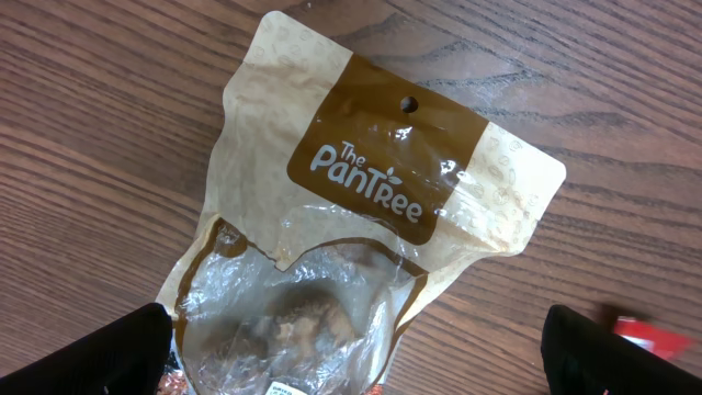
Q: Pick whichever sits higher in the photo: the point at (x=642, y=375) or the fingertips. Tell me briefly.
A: In the photo, the fingertips appear higher than the point at (x=642, y=375).
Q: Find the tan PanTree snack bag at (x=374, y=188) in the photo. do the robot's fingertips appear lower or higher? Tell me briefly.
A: In the photo, the robot's fingertips appear lower than the tan PanTree snack bag at (x=374, y=188).
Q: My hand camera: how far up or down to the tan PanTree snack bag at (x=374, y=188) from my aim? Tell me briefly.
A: Estimate: 0.8 centimeters up.
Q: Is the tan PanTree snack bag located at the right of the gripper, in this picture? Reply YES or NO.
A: YES.
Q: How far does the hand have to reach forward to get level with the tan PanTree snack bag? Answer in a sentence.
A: The tan PanTree snack bag is 7.0 centimeters ahead.
